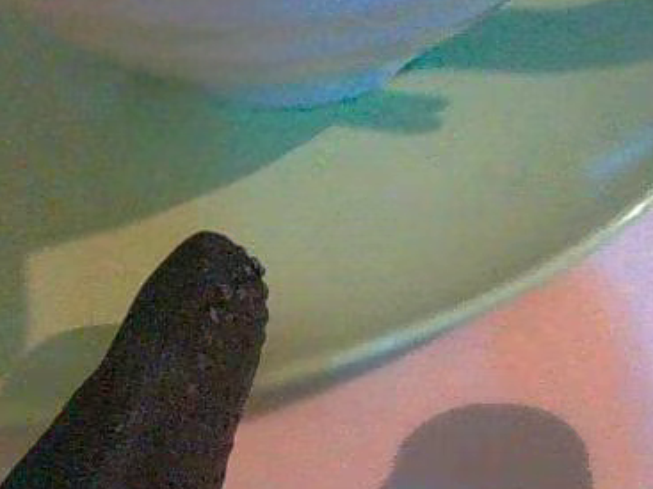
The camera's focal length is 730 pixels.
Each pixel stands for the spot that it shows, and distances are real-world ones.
(1) What's the straight distance from pixel <438, 379> over to pixel <540, 404>?
Solution: 1.8 cm
(2) Can you see the green plate? Reply YES or NO.
Solution: YES
